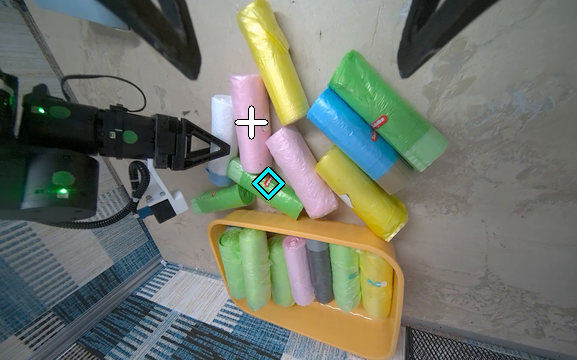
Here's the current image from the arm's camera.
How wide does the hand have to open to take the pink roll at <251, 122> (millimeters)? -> 51 millimeters
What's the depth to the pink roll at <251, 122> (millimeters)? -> 290 millimeters
